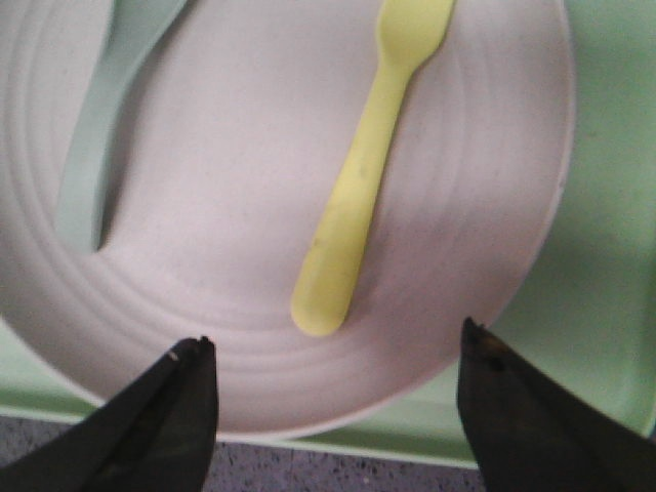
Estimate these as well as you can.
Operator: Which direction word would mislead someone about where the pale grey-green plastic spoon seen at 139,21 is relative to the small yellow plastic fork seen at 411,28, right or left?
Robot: right
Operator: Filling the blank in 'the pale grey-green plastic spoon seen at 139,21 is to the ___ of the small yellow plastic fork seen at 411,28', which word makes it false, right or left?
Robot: right
